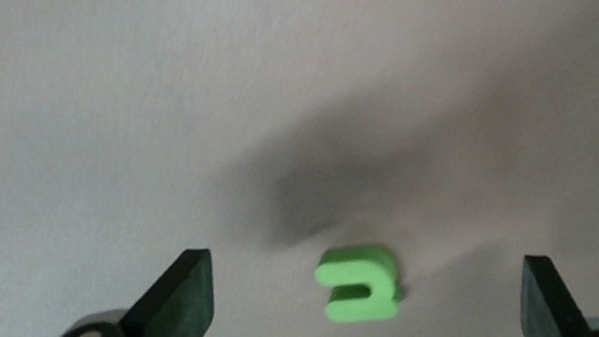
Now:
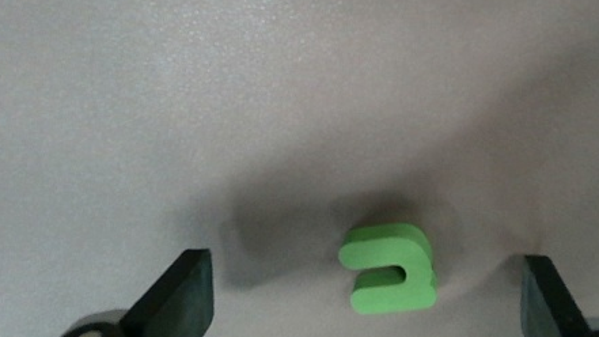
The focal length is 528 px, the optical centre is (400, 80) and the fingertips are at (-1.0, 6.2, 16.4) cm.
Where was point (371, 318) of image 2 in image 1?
[344, 324]
